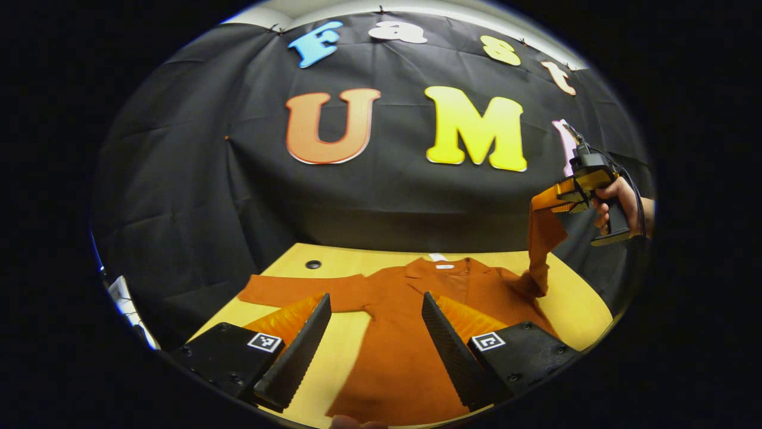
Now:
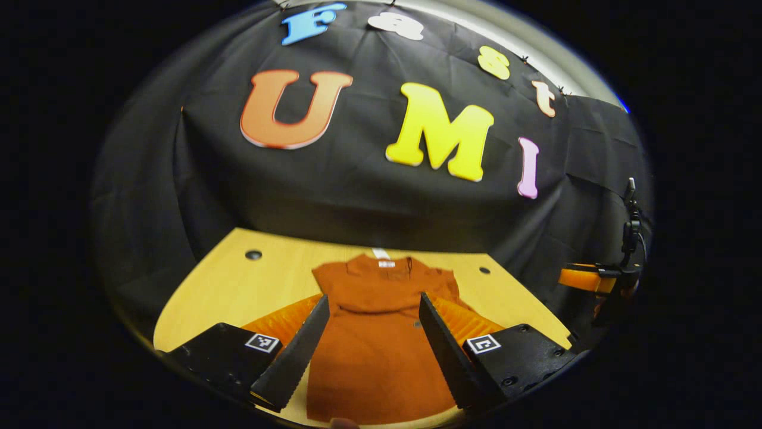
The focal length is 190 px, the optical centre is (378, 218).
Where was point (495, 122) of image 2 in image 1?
[523, 110]
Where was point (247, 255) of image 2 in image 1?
[307, 265]
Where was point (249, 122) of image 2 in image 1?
[295, 144]
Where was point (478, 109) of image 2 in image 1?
[504, 100]
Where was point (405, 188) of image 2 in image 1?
[454, 188]
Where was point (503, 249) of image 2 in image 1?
[562, 241]
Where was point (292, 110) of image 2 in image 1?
[332, 128]
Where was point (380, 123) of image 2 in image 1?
[415, 129]
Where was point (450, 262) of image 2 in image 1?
[509, 260]
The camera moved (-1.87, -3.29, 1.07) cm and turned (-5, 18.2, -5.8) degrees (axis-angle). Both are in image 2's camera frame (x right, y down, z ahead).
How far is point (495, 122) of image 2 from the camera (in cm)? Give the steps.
In image 1: (523, 110)
Lens distortion: too large to triangulate
Depth ≈ 48.8 cm
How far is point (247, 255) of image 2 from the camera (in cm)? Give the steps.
In image 1: (307, 265)
Lens distortion: too large to triangulate
Depth ≈ 44.2 cm
